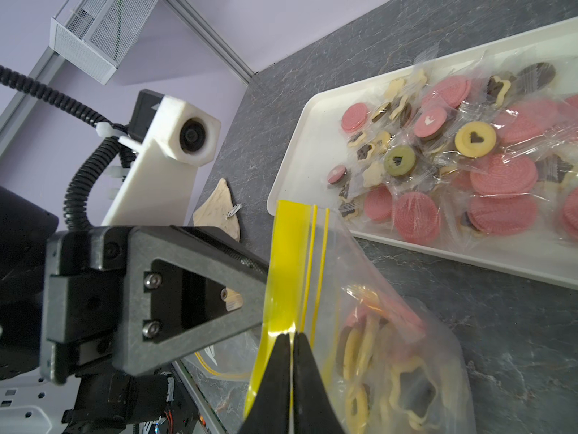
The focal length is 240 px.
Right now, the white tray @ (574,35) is 14.0 in from the gripper tips.
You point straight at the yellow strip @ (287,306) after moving 0.0 in to the left and 0.5 in up.
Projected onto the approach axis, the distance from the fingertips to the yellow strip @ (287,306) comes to 0.4 in.
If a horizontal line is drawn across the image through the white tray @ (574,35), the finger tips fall below it.
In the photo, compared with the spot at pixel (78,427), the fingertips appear higher.
